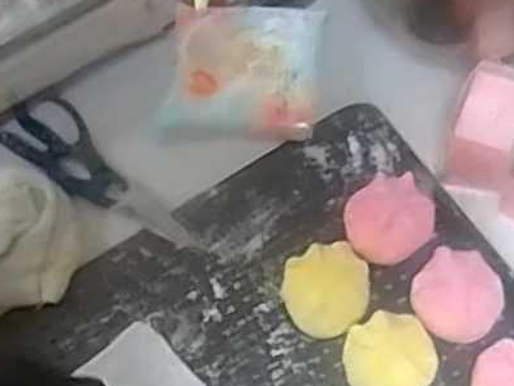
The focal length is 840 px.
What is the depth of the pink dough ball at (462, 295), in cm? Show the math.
Opposite edges: (457, 250), (457, 344)
True size ≈ 6.7 cm
Size in the image = 344 - 250 = 94 px
Depth = focal length * true size / size in the image = 840 * 6.7 / 94 = 59.9 cm
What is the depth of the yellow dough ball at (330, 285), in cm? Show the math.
Opposite edges: (323, 244), (323, 340)
True size ≈ 6.8 cm
Size in the image = 340 - 244 = 96 px
Depth = focal length * true size / size in the image = 840 * 6.8 / 96 = 59.5 cm
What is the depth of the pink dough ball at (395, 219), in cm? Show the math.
Opposite edges: (386, 175), (386, 266)
True size ≈ 6.6 cm
Size in the image = 266 - 175 = 91 px
Depth = focal length * true size / size in the image = 840 * 6.6 / 91 = 60.9 cm
